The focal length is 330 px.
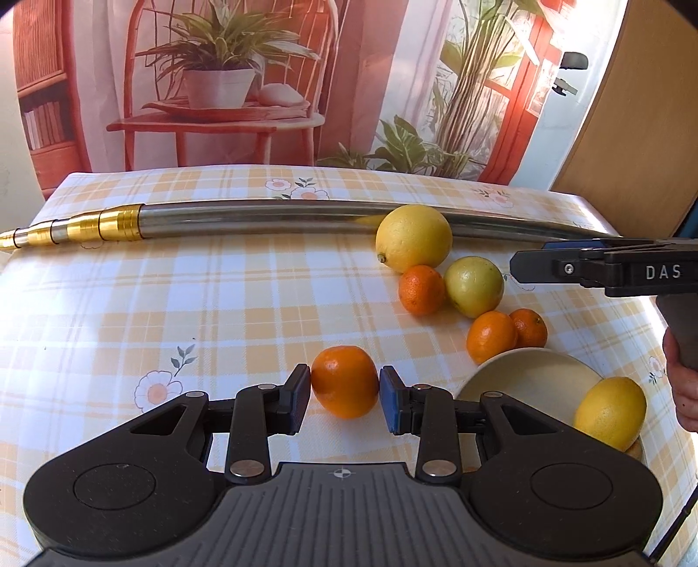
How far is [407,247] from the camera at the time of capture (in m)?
0.228

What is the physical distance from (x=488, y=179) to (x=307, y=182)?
22.80 inches

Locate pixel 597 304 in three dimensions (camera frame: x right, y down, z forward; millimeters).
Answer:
(290, 11, 289)

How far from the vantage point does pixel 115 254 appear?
223 mm

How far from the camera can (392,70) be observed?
52.4 cm

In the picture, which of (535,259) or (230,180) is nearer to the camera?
(535,259)

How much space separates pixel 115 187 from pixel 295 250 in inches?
9.33

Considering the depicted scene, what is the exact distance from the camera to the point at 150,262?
22.4cm

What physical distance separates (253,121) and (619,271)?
2.109ft

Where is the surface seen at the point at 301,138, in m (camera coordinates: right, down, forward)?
(-0.086, -0.323, 0.620)

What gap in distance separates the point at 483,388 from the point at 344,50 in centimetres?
60.1

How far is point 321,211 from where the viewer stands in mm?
262

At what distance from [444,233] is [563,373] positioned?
5.51 inches

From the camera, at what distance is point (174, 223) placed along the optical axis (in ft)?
0.770

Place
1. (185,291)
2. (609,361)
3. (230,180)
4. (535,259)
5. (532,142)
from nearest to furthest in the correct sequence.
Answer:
1. (535,259)
2. (185,291)
3. (609,361)
4. (230,180)
5. (532,142)

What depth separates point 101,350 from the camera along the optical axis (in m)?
0.169

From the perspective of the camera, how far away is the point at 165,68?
0.437 metres

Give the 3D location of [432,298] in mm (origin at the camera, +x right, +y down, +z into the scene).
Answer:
(61, 2, 219)

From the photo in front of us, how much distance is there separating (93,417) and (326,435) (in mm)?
141

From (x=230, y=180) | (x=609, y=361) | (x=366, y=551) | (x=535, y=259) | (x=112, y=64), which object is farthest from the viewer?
(x=112, y=64)

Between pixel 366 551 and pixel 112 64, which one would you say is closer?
pixel 366 551

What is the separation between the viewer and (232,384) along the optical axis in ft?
0.582

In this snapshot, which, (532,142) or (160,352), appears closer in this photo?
(160,352)
